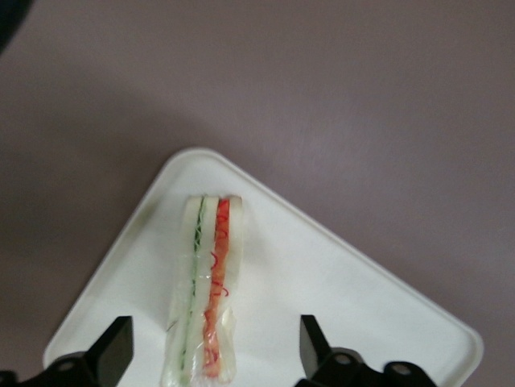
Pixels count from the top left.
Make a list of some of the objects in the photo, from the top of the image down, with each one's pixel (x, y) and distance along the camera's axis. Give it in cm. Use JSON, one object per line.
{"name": "white plastic tray", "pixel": [292, 266], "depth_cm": 30.3}
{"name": "wrapped sandwich", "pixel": [199, 351], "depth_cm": 22.8}

